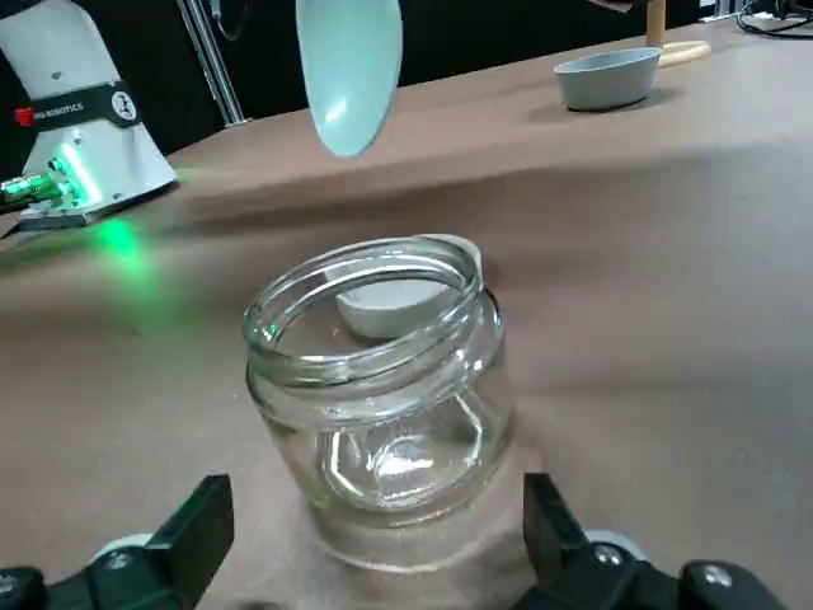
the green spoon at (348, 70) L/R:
left
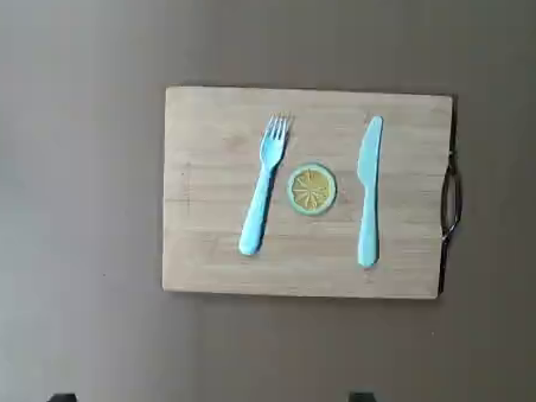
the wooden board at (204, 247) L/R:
left
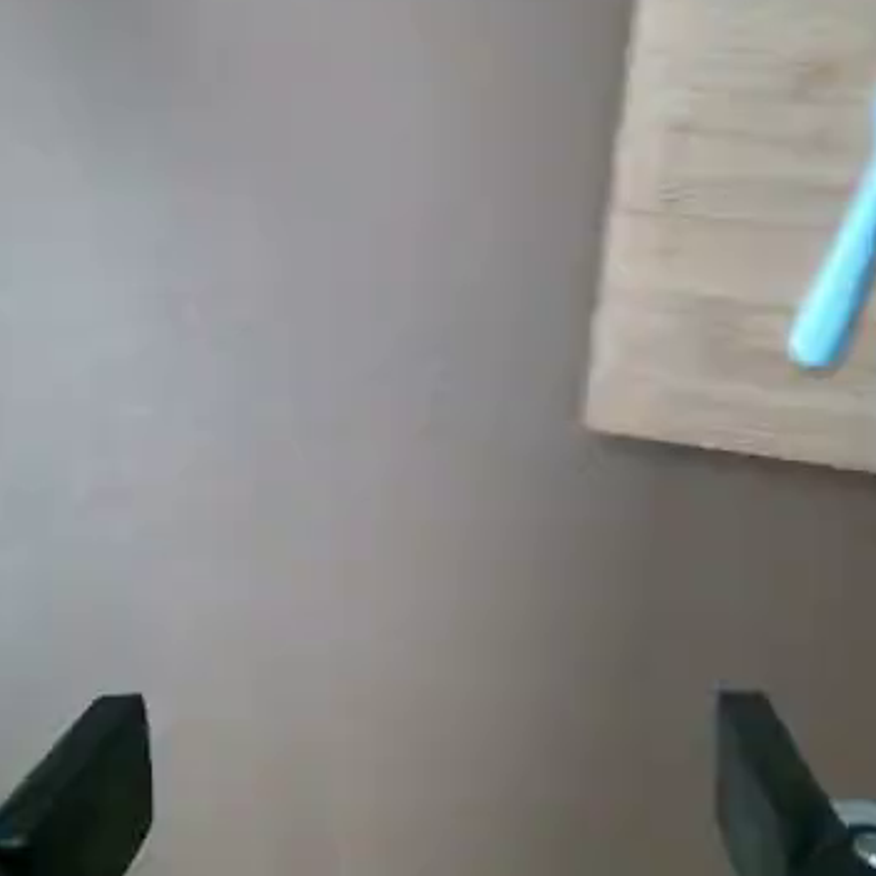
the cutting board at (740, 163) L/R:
right
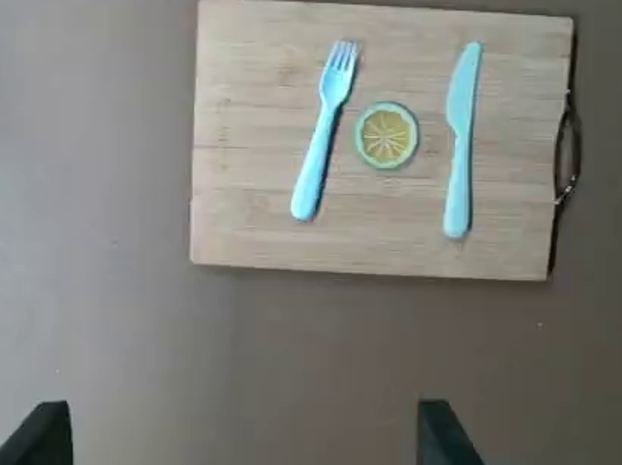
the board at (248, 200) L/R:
left
